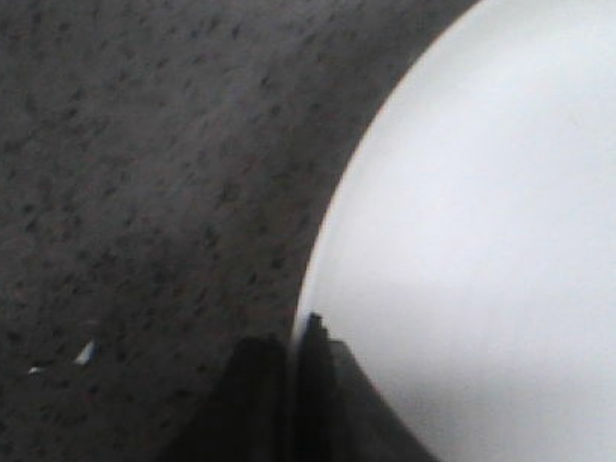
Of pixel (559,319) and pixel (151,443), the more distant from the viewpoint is pixel (559,319).
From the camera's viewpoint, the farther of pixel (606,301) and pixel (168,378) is pixel (606,301).
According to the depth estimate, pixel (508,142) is 0.17 m from the camera.
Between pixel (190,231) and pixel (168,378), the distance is 0.03 m.
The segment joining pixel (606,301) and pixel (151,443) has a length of 0.11 m.
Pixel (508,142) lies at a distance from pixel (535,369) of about 0.05 m.
